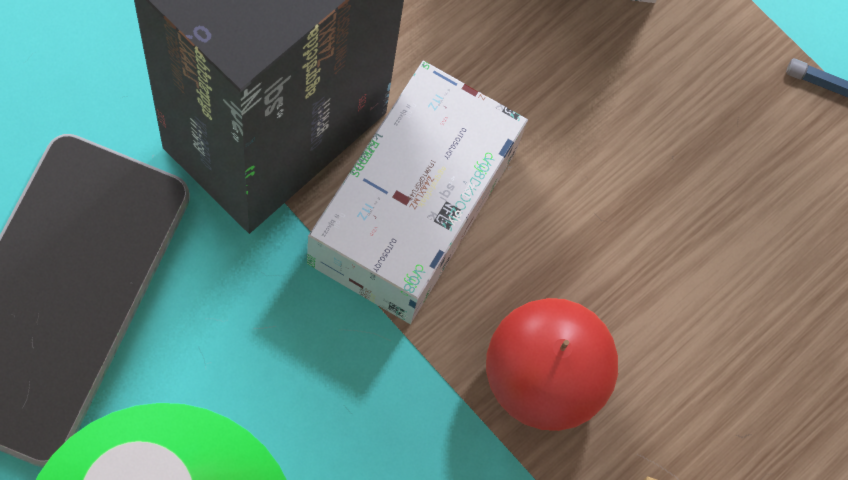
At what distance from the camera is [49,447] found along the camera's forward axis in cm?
70.3

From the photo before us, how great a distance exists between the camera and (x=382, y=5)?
65.0 cm

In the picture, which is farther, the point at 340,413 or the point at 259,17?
the point at 340,413

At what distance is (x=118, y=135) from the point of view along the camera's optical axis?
76.7 cm

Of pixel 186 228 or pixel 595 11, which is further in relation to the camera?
pixel 595 11

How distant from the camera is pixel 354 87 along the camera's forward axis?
0.707 m

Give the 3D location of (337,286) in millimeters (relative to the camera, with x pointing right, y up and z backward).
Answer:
(-43, -23, -750)

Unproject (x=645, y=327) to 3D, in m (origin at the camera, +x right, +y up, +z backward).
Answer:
(0.111, -0.044, -0.757)

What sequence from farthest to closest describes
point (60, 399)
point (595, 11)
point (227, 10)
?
point (595, 11) → point (60, 399) → point (227, 10)

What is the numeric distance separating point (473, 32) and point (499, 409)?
0.205 meters

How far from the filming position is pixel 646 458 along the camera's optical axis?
2.410 feet

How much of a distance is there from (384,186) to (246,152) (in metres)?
0.089

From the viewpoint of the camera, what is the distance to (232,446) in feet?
1.536

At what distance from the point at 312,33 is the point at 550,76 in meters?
0.220

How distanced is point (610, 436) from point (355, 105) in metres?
0.204

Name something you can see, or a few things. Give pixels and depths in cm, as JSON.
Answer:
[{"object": "phone", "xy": [74, 283], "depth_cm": 73.0}]

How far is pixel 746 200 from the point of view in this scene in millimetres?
785

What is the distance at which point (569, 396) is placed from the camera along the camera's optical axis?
0.688 meters
